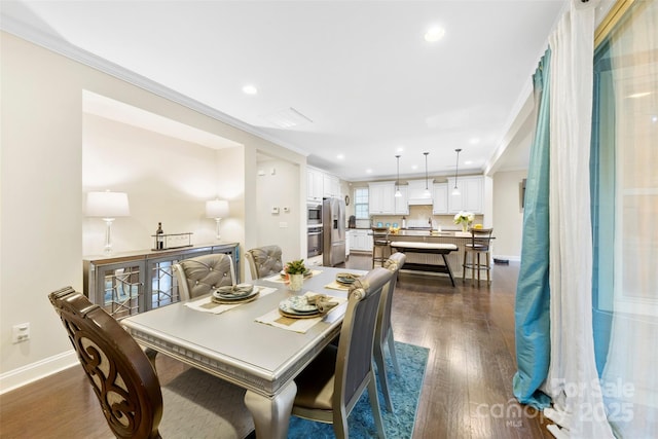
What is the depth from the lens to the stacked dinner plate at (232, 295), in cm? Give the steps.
Opposite edges: (211, 297), (259, 291)
Actual size across the line of sight ≈ 31.4 cm
Size in the image = √((259 − 211)² + (297 − 291)²) = 48 px
Focal length ≈ 250 px
Distance from the camera = focal length × actual size ÷ size in the image = 250 × 31.4 ÷ 48 = 163.5 cm
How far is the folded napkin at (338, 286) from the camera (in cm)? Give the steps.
Opposite edges: (324, 285), (349, 289)
Actual size across the line of sight ≈ 18.5 cm
Size in the image = √((349 − 324)² + (289 − 285)²) = 25 px
Distance from the camera = focal length × actual size ÷ size in the image = 250 × 18.5 ÷ 25 = 185.0 cm
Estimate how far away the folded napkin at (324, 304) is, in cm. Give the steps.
Opposite edges: (307, 302), (338, 302)
Actual size across the line of sight ≈ 17.8 cm
Size in the image = 338 − 307 = 31 px
Distance from the camera = focal length × actual size ÷ size in the image = 250 × 17.8 ÷ 31 = 143.5 cm
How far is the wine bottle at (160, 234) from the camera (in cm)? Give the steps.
Opposite edges: (159, 222), (159, 250)
Actual size across the line of sight ≈ 34.6 cm
Size in the image = 250 − 222 = 28 px
Distance from the camera = focal length × actual size ÷ size in the image = 250 × 34.6 ÷ 28 = 308.9 cm
